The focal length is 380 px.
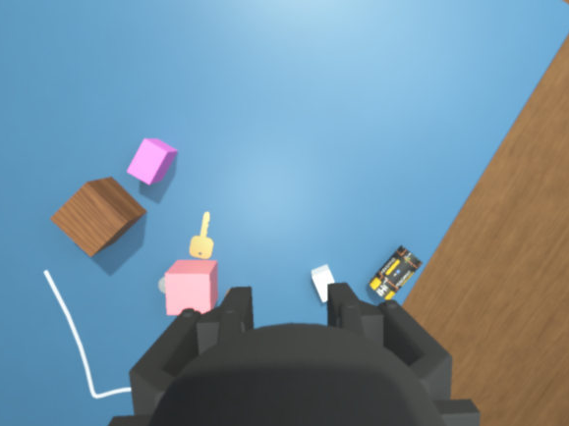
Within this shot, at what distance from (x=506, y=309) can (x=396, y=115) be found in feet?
4.310

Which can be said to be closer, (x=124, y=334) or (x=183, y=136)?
(x=183, y=136)

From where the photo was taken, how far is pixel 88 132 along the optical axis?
44.5cm

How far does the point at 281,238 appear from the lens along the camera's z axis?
1.532 ft

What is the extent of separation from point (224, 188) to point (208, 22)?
186mm

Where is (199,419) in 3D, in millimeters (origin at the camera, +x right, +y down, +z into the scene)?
(-13, 32, 60)

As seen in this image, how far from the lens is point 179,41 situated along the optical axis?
0.425 metres

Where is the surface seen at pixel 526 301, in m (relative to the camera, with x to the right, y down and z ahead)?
(0.920, 0.338, 1.420)

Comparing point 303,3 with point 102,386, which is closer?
point 303,3

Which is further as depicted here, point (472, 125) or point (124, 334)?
point (124, 334)

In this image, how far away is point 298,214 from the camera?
0.461 m

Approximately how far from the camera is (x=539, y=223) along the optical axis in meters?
1.362

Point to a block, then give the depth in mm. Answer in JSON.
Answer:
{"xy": [321, 280], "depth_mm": 454}

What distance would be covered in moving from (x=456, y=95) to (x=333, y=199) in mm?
185

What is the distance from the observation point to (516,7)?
1.360ft

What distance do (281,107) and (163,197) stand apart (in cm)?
17.7

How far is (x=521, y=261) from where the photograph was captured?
1390 mm

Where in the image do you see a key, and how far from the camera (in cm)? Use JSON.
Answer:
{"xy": [201, 241], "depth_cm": 46.6}

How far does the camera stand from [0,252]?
47.3cm

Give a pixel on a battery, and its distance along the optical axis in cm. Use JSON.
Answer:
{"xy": [395, 273], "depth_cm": 44.1}
